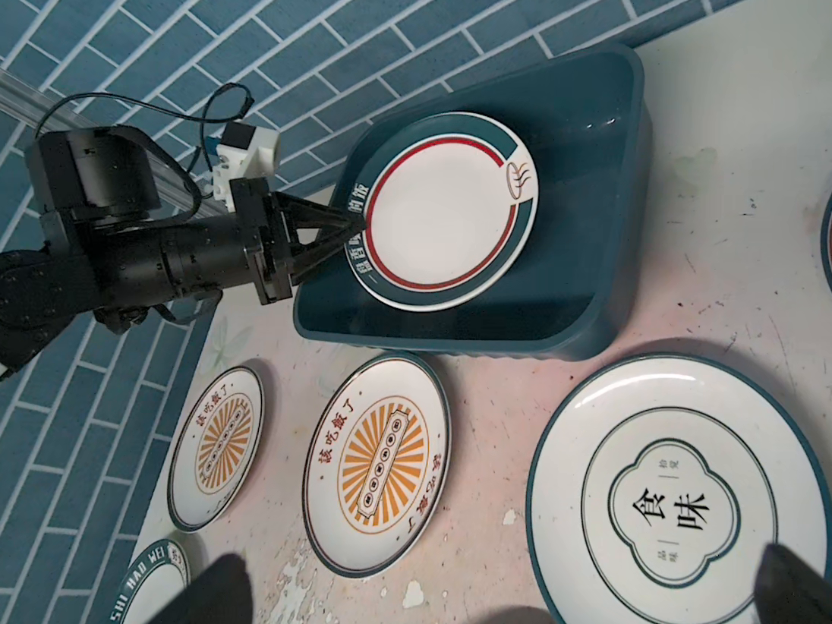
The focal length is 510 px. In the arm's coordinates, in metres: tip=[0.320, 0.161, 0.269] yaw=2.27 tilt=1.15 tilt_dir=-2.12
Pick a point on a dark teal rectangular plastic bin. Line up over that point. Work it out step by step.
Dark teal rectangular plastic bin: pixel (554, 310)
Spot straight below the gripper: (764, 617)
Offset right in the image ~ -0.102 m
Offset up in the image ~ 0.205 m
Image right, in the arm's axes = (cos(yaw), sin(yaw)) = (cos(2.27), sin(2.27)) = (-0.644, 0.765)
Image up, in the arm's axes = (-sin(yaw), cos(yaw)) = (-0.765, -0.644)
Move = offset right * image right + offset up * image up = -0.102 * (-0.644, 0.765) + 0.205 * (-0.765, -0.644) = (-0.091, -0.210) m
New position = tip + move = (0.320, 0.161) + (-0.091, -0.210) = (0.229, -0.049) m
Distance to move = sqrt((-0.091)**2 + (-0.210)**2) = 0.229 m
Lined up before moving (within 0.02 m)? 0.229 >= 0.02, so no
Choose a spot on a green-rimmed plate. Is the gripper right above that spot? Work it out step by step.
Green-rimmed plate: pixel (443, 193)
Spot straight below the gripper: (764, 617)
Offset right in the image ~ -0.175 m
Offset up in the image ~ 0.316 m
Image right, in the arm's axes = (cos(yaw), sin(yaw)) = (cos(2.27), sin(2.27)) = (-0.644, 0.765)
Image up, in the arm's axes = (-sin(yaw), cos(yaw)) = (-0.765, -0.644)
Move = offset right * image right + offset up * image up = -0.175 * (-0.644, 0.765) + 0.316 * (-0.765, -0.644) = (-0.129, -0.337) m
New position = tip + move = (0.320, 0.161) + (-0.129, -0.337) = (0.191, -0.176) m
Distance to move = sqrt((-0.129)**2 + (-0.337)**2) = 0.361 m
Lined up (within 0.02 m)? 0.361 >= 0.02, so no
